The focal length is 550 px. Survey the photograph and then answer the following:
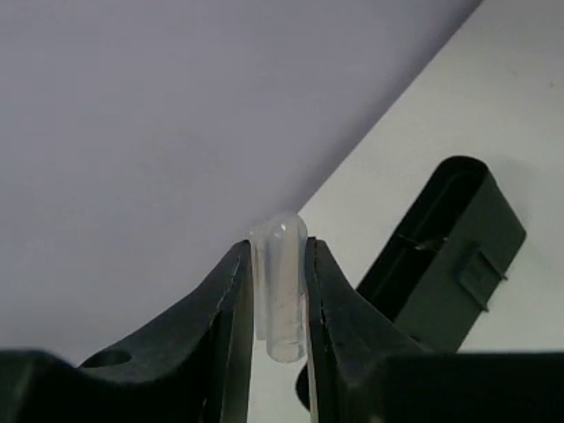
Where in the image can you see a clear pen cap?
(277, 288)

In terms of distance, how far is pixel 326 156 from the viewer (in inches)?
28.28

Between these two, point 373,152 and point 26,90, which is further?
point 373,152

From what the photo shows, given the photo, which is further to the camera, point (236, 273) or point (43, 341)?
point (43, 341)

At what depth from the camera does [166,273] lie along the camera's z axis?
26.85 inches

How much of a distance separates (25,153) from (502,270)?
47.0 centimetres

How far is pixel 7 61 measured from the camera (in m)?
0.509

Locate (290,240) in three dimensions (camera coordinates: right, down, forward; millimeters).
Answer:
(2, 8, 146)

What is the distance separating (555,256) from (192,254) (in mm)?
414

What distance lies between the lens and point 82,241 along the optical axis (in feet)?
2.021

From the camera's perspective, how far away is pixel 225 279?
11.5 centimetres

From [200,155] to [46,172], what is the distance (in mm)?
166

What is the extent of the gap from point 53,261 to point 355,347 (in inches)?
23.37

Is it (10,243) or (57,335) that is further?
(57,335)

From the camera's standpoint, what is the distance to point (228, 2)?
0.578 metres

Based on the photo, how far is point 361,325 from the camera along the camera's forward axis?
0.290 ft

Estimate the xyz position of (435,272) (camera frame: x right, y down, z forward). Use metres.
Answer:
(0.117, 0.046, 0.415)

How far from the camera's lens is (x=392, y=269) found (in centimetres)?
46.3
